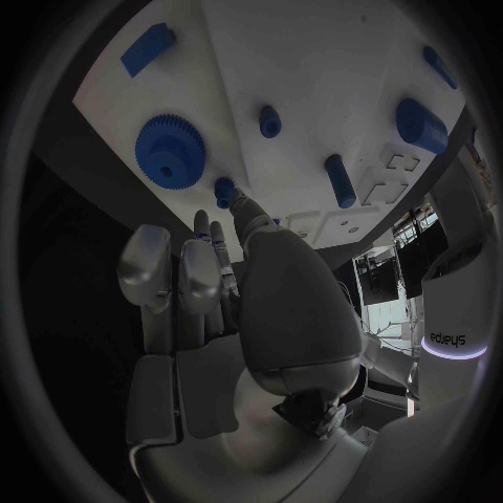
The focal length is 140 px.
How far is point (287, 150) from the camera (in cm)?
10.0
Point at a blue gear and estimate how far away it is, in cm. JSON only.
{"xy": [168, 152], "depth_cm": 8.3}
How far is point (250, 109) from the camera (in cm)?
7.3
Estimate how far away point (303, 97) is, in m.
0.065
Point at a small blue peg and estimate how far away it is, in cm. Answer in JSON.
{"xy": [223, 191], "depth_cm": 13.4}
